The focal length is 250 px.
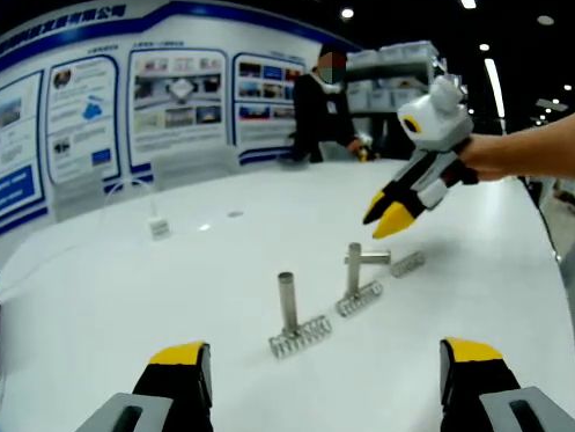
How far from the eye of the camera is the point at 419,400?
0.109 meters

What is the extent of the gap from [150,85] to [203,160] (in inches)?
47.49

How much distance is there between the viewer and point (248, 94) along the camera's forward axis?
2157 mm

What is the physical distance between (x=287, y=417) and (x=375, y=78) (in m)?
3.034

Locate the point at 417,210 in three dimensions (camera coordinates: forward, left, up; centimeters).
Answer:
(24.4, -14.2, 0.8)

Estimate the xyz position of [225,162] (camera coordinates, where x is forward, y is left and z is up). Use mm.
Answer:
(1151, 307, 258)

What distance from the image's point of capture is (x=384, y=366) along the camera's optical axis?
0.470ft

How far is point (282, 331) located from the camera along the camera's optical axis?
191 millimetres

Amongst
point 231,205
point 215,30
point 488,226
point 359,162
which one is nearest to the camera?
point 488,226

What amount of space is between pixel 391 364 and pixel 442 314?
81 millimetres

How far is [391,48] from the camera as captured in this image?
1897 millimetres

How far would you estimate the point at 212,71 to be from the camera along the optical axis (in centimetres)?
187.5

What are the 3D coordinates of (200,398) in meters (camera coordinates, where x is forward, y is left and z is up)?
(0.065, 0.033, -0.063)

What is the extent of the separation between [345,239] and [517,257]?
28.6 cm

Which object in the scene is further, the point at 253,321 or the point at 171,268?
the point at 171,268

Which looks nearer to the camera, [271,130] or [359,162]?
[359,162]

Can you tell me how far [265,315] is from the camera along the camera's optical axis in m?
0.214

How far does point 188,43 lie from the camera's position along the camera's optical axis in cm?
164.7

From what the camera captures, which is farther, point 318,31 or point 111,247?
point 318,31

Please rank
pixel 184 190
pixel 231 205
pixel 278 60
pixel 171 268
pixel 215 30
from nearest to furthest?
pixel 171 268 < pixel 231 205 < pixel 184 190 < pixel 215 30 < pixel 278 60

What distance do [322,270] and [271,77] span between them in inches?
97.94

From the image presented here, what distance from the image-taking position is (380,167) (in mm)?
1153

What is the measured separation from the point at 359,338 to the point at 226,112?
7.431 ft
